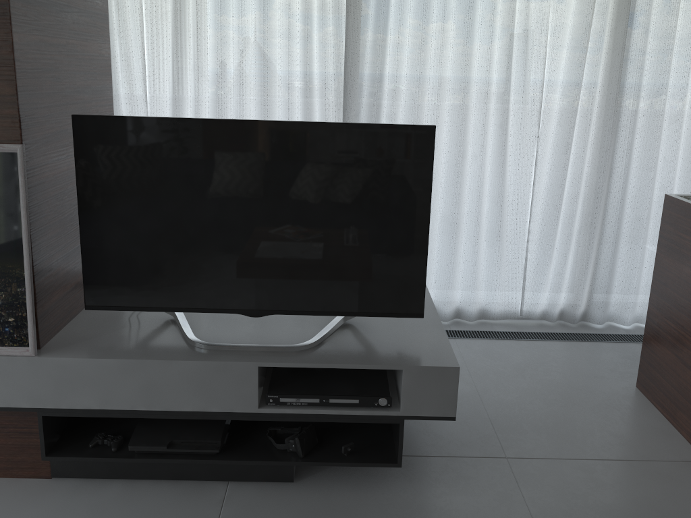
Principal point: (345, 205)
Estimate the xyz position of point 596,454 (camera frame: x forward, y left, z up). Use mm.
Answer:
(2380, -1001, -992)

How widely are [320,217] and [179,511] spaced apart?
1.10 metres

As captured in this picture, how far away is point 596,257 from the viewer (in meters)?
3.55

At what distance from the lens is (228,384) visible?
201 cm

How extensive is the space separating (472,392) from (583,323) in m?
1.21

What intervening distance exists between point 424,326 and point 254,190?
0.85 m

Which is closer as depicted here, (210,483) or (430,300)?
(210,483)

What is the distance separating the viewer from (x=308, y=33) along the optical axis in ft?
10.6

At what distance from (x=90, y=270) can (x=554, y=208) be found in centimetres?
250

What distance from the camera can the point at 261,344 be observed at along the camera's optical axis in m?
2.12

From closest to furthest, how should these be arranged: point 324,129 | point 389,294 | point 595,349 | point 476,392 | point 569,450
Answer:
point 324,129
point 389,294
point 569,450
point 476,392
point 595,349

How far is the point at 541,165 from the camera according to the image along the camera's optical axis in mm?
3409

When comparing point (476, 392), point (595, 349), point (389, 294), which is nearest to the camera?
point (389, 294)

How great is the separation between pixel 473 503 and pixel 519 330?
1.59m

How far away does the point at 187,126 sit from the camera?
202 cm

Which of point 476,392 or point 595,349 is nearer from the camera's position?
point 476,392

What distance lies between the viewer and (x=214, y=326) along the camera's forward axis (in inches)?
88.7

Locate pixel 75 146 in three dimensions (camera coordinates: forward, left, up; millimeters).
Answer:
(2029, 918, 201)

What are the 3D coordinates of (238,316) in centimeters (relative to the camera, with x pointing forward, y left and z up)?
(235, 42, -44)

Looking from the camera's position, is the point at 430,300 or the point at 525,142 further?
the point at 525,142

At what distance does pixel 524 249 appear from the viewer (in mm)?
3516

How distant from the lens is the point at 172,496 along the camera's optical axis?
2073 millimetres

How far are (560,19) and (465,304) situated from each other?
67.0 inches
